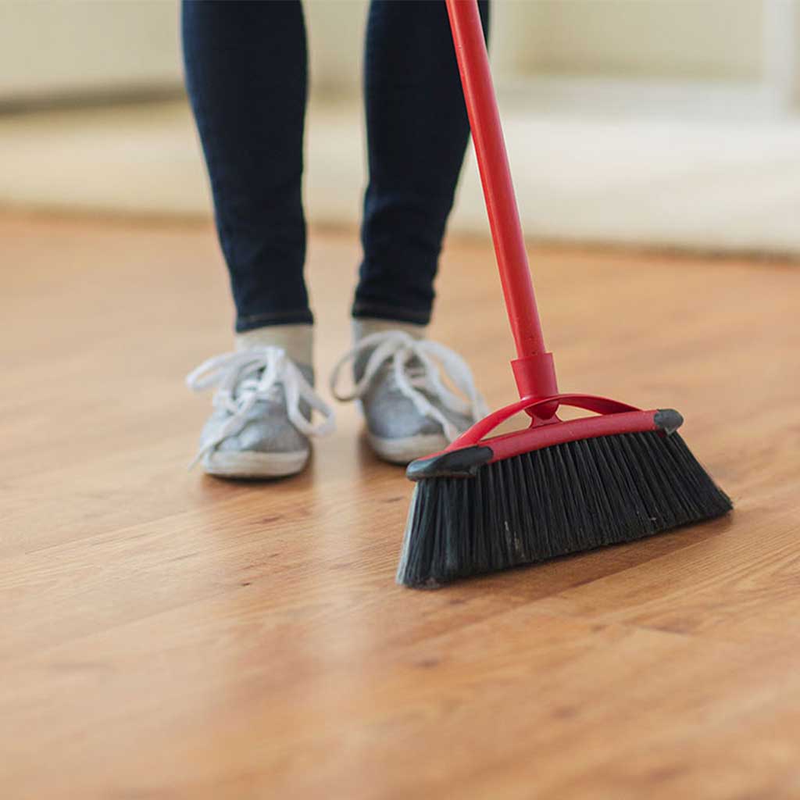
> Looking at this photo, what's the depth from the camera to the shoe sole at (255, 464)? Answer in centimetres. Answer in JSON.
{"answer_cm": 184}
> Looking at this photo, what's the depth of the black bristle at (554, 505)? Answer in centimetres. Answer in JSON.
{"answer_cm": 162}
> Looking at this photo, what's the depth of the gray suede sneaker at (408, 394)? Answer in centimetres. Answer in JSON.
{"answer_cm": 191}
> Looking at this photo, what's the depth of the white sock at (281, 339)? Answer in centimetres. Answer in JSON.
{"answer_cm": 193}
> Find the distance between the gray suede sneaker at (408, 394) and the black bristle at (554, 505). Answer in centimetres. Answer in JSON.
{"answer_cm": 33}
